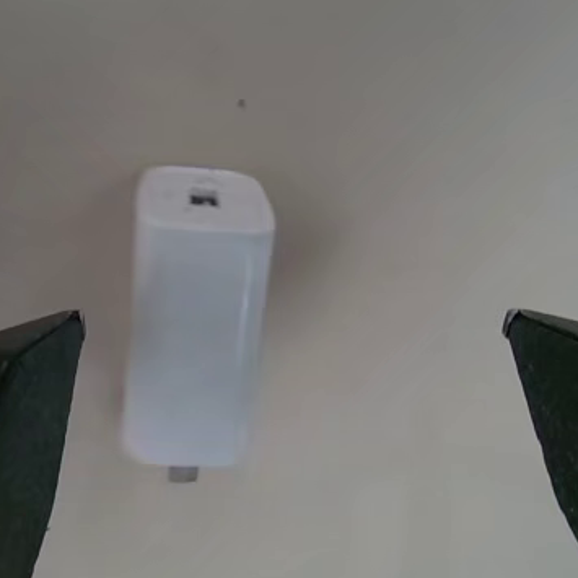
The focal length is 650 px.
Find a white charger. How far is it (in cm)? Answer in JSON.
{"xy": [194, 318], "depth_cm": 10.8}
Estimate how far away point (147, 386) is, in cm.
11.3
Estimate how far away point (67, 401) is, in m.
0.094
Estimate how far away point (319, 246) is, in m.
0.133
